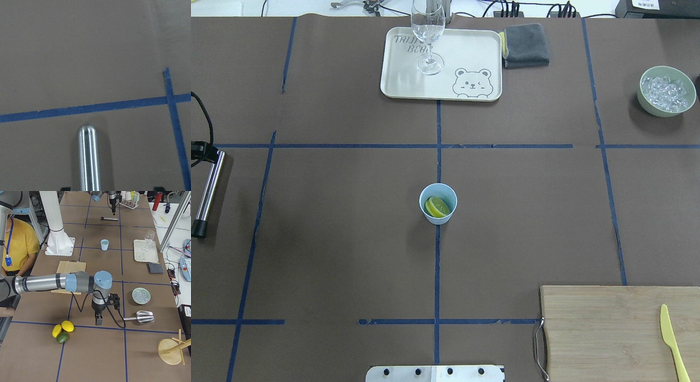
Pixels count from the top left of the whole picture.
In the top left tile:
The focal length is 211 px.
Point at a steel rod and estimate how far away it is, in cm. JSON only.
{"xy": [88, 159], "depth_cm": 24.8}
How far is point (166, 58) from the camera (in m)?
0.275
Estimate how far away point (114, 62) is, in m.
0.275
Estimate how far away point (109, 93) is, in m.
0.267
